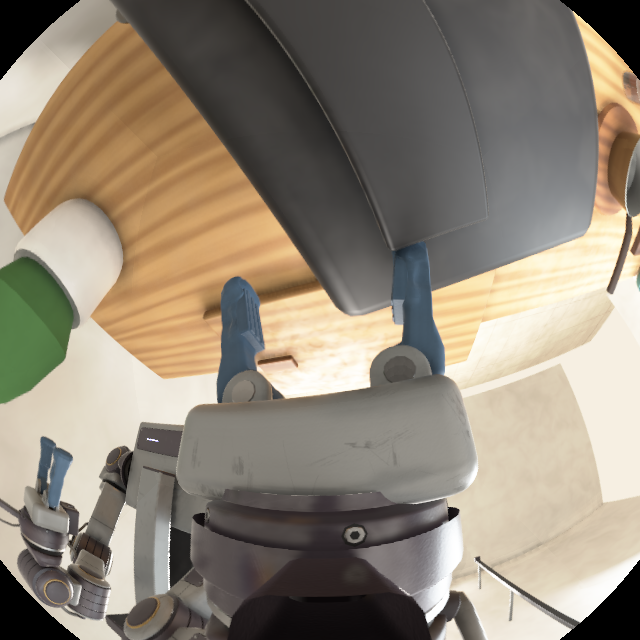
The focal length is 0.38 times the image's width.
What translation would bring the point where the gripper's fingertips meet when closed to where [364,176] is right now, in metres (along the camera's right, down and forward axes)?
(0.015, -0.023, -0.049)

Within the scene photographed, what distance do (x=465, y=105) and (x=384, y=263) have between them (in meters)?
0.085

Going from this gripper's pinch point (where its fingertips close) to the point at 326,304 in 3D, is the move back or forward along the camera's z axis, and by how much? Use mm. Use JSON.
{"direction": "forward", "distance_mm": 256}

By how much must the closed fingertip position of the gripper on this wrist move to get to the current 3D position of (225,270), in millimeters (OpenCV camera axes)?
(-146, -51, 226)

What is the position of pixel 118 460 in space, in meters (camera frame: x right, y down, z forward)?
(-0.462, 0.322, 0.346)

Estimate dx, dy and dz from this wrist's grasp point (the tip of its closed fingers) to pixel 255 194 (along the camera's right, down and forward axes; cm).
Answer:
(-7.9, -12.9, 14.1)

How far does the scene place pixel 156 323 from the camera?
434mm

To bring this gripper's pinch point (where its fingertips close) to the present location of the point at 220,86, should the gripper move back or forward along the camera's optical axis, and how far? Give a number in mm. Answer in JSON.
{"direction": "back", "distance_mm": 67}

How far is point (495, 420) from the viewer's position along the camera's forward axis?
282.0cm

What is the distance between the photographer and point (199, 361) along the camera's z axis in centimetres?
54.2

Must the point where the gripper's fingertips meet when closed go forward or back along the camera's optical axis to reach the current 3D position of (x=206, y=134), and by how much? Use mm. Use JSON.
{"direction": "forward", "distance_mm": 75}

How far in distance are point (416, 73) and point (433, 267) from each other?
0.097 m

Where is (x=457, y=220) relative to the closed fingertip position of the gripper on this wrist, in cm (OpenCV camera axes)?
(5.6, -1.5, -3.9)

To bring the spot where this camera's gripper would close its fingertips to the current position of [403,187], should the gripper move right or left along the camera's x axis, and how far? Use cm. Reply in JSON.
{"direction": "right", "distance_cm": 3.0}

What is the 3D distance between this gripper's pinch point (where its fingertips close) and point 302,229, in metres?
0.024

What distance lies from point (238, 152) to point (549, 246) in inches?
7.42

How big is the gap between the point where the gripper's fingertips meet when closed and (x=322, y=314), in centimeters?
27.3

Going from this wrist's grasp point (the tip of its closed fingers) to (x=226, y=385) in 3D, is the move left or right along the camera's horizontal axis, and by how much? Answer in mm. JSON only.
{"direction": "left", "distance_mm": 34}

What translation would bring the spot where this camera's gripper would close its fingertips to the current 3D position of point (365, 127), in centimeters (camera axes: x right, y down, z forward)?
(1.4, -3.5, -6.3)

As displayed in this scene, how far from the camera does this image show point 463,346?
0.481m
